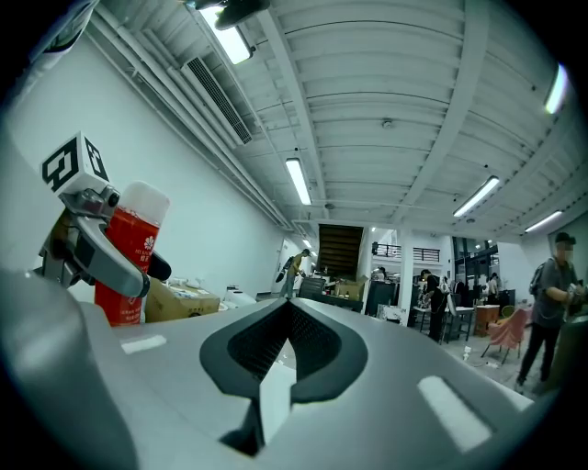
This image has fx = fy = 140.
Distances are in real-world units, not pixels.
how far between the point at <360, 173> and the point at <244, 265> 2.96 m
I need to know: is the point at <244, 265> over 1.3 m from the camera? (yes/no) Yes
I'd like the distance from the camera to the point at <360, 173>. 2.03 m
depth from camera for the point at <224, 176> 2.31 m
What is the distance between the camera and the point at <271, 233>? 3.99 m
Between the point at <321, 269> and the point at <255, 155>, which is at greater depth? The point at <321, 269>
What's the depth to the point at <215, 246>? 2.28 m
